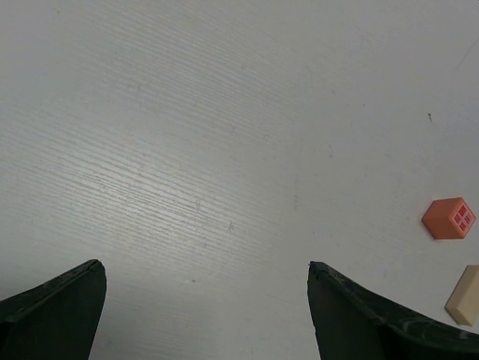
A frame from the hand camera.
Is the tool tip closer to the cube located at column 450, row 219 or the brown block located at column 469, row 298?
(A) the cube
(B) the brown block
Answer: A
